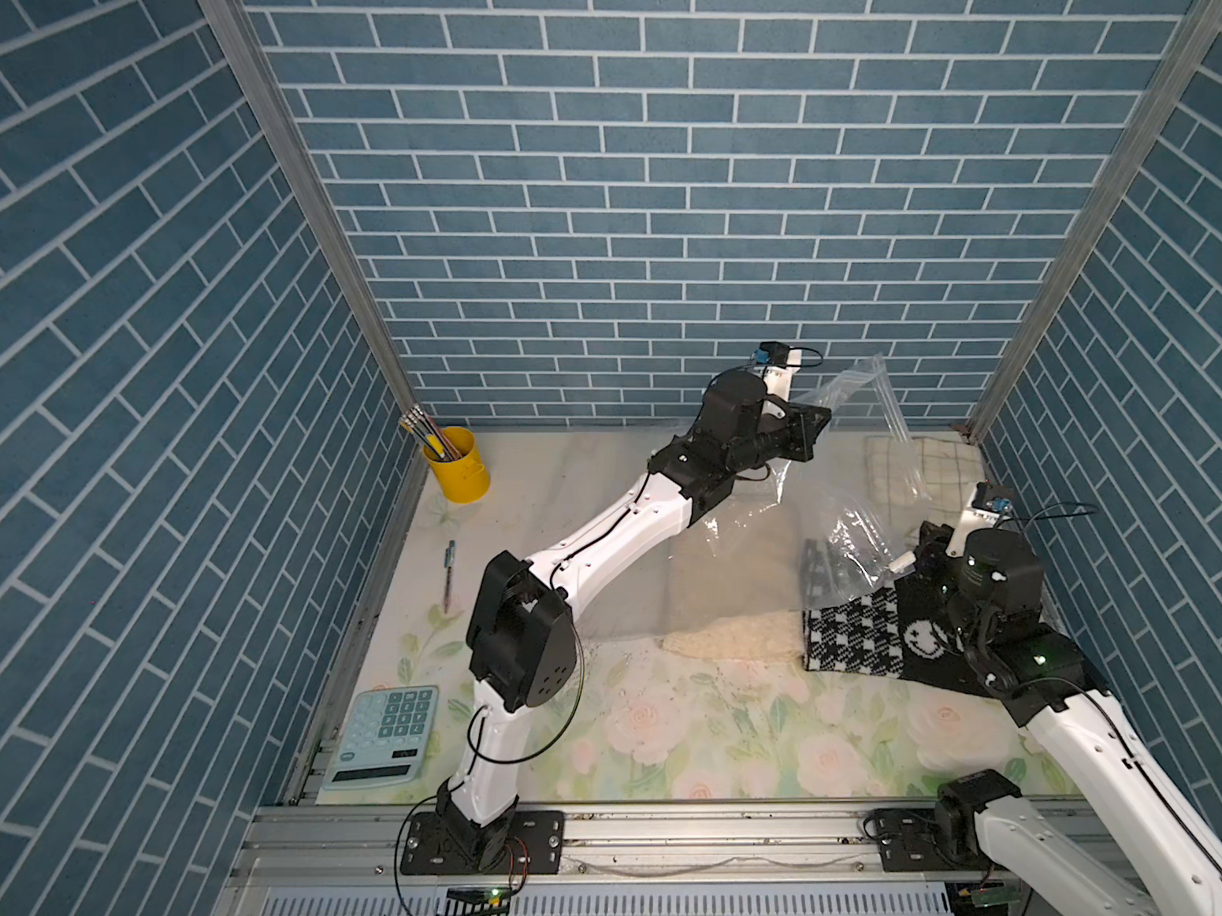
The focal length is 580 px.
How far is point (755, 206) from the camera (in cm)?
90.3
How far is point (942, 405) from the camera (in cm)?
122.9
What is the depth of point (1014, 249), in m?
0.959
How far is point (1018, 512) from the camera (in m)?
1.145
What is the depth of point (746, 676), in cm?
89.9
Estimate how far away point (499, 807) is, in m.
0.639
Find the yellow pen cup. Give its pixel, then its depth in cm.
(464, 480), 105.8 cm
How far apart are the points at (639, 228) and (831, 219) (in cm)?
30.5
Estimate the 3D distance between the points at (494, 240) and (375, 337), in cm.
30.6
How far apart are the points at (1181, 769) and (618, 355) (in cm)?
106.8
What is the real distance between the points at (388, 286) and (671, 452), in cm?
67.9
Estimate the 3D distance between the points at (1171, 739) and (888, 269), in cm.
80.3
